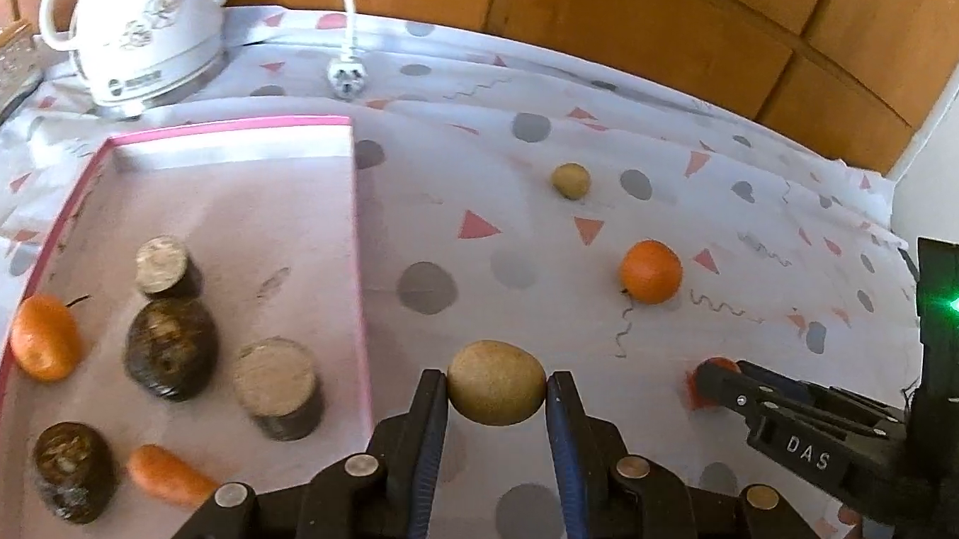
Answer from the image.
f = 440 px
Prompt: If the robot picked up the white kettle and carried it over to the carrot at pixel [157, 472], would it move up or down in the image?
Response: Down

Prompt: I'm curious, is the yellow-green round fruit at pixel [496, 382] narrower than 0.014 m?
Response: No

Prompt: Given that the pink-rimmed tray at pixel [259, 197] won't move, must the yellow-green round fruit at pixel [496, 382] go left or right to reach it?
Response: Left

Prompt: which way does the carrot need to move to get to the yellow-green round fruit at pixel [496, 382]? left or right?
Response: Right

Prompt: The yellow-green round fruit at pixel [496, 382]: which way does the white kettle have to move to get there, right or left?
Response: Right

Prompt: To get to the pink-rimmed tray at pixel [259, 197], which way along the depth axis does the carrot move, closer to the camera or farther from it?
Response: Farther

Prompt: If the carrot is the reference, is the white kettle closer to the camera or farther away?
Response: Farther

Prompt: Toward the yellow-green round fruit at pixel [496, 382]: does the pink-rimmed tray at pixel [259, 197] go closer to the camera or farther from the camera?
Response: Closer

